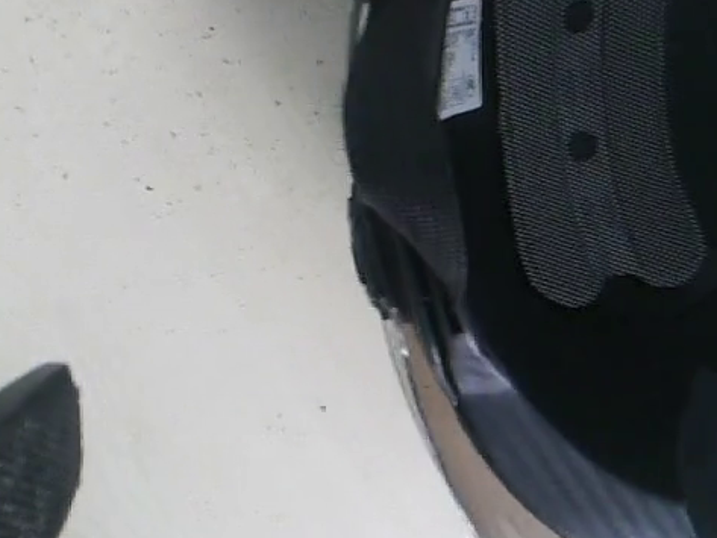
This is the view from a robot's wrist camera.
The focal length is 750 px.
Looking at this photo, what's the depth of the point at [672, 362]?
1. 15.9 cm 2. 27.8 cm

2. 27.8 cm

For this image, determine the depth of the point at [529, 140].
1. 57.8 cm 2. 14.2 cm 3. 7.1 cm 4. 28.7 cm

4. 28.7 cm

Please compute the straight-line distance between the point at [282, 125] and the point at [65, 94].
1. 8.1 cm 2. 5.1 cm

1. 8.1 cm

Give the depth of the point at [65, 94] relative to the camera.
1. 51.6 cm 2. 94.0 cm 3. 171.4 cm 4. 28.3 cm

4. 28.3 cm

If I'm looking through this camera, how far away is the point at [179, 152]?
1. 29.7 cm 2. 66.6 cm 3. 44.5 cm

1. 29.7 cm

Give the depth of the point at [114, 346] relative to the camera.
1. 30.7 cm 2. 61.9 cm 3. 15.3 cm 4. 124.7 cm

1. 30.7 cm

